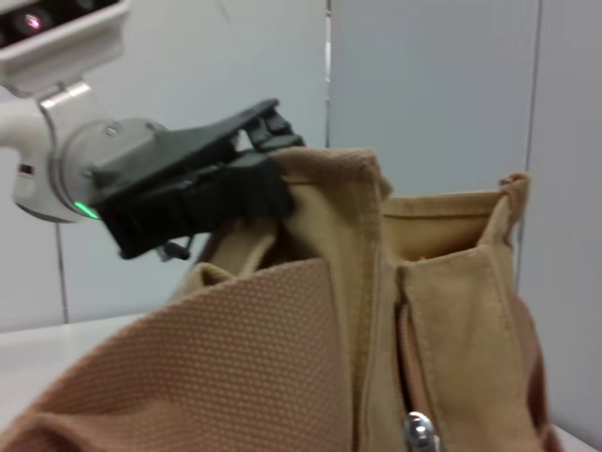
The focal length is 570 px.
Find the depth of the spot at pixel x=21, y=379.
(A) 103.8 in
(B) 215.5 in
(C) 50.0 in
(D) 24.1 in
D
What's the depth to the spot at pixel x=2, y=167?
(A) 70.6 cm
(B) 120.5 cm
A
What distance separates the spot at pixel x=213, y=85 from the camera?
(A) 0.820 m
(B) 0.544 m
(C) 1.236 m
A
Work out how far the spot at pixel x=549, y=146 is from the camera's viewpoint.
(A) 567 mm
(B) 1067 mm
A
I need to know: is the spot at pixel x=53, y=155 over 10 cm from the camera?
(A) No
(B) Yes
B
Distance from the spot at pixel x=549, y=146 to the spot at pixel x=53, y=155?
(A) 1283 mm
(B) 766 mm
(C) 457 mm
C
